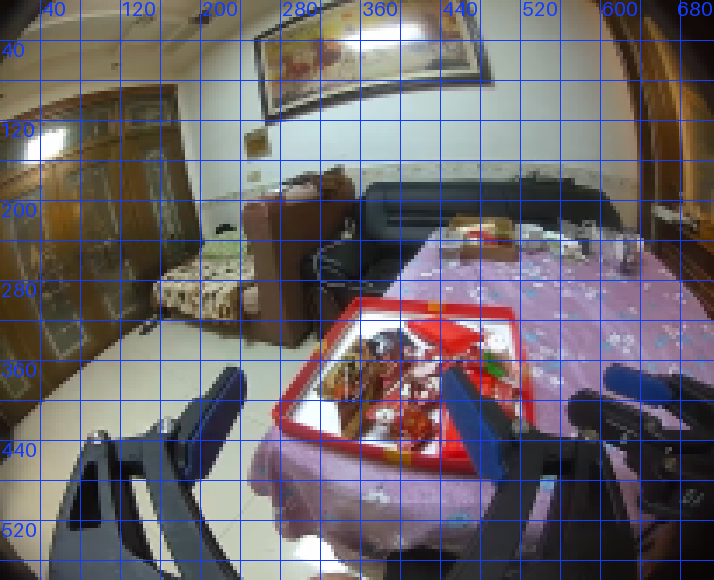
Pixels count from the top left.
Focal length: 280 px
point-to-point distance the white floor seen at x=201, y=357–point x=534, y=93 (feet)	10
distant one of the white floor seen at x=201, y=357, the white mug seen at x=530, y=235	white floor
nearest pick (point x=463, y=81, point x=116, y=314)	point x=463, y=81
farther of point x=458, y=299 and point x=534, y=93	point x=534, y=93
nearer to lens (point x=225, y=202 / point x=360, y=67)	point x=360, y=67
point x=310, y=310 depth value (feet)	5
